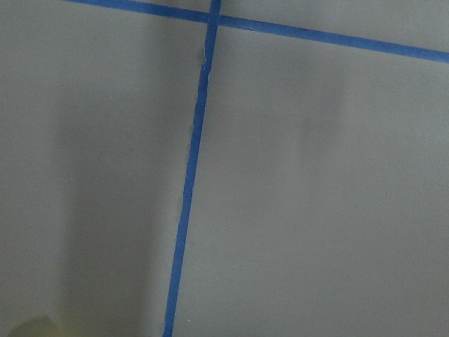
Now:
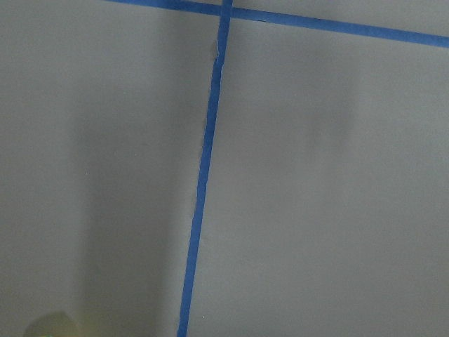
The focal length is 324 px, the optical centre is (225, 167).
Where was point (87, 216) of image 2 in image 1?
[72, 220]
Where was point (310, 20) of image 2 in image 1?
[296, 30]
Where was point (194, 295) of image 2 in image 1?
[179, 300]
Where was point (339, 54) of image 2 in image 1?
[323, 63]
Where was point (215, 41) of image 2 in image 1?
[203, 47]
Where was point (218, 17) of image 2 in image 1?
[206, 25]
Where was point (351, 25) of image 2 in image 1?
[335, 35]
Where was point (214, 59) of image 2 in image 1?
[201, 65]
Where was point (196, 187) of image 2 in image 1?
[182, 192]
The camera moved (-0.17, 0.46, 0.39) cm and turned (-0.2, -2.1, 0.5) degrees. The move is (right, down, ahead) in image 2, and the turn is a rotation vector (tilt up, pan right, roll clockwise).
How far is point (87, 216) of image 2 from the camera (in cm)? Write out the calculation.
Match in image 1: (72, 220)
Lens distortion: small
Without the rotation = (72, 220) rotated by (0.2, 2.1, -0.5) degrees = (87, 219)
Shift in y = 219 - 216 = 3 px, too small to triangulate
Estimated depth: about 33.5 cm
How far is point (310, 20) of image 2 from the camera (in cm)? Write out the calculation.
Match in image 1: (296, 30)
Lens distortion: small
Without the rotation = (296, 30) rotated by (0.2, 2.1, -0.5) degrees = (307, 27)
Shift in y = 27 - 20 = 7 px, too small to triangulate
Estimated depth: about 31.3 cm
